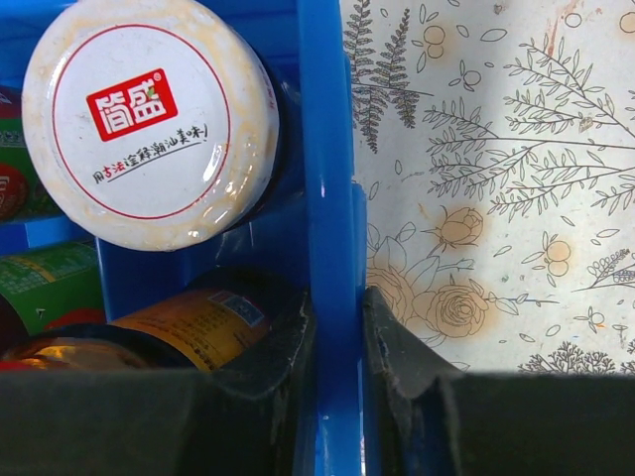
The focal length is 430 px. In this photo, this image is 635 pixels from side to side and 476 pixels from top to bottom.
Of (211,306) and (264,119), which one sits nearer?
(264,119)

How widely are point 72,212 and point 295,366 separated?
0.069 meters

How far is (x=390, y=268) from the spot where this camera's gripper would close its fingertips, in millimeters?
58

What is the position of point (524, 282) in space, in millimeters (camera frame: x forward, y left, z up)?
(191, -95, -20)

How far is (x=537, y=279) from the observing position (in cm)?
18.9

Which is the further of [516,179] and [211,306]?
[516,179]

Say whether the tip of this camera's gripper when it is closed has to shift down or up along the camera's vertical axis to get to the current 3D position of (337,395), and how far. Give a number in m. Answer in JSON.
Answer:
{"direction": "down", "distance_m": 0.024}

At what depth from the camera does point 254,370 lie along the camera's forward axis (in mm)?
79

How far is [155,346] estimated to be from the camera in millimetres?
114

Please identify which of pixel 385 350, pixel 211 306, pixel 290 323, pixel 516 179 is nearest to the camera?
pixel 385 350

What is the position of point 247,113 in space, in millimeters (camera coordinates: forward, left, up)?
(99, 16, 28)

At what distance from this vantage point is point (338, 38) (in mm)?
108

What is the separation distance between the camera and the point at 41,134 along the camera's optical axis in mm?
106

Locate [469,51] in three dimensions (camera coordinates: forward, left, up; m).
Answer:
(0.179, -0.065, 0.080)

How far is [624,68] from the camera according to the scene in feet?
0.555

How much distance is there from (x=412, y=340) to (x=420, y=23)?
0.145 metres

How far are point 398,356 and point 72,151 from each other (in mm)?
89

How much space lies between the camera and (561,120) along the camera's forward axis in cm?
17.7

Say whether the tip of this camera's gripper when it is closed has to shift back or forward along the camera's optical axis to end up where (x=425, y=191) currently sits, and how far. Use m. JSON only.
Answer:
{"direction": "forward", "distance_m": 0.043}

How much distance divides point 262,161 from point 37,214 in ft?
0.377

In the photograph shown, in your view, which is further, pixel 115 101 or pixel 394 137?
pixel 394 137

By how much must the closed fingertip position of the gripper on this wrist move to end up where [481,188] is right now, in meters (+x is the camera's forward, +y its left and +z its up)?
(0.038, -0.065, 0.042)

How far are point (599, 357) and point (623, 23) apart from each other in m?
0.145

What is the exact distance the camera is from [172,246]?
0.355ft

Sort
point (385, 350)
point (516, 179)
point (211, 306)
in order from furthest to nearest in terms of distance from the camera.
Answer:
point (516, 179) → point (211, 306) → point (385, 350)

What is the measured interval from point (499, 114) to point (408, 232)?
6.5 cm

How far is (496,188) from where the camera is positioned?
0.186 m
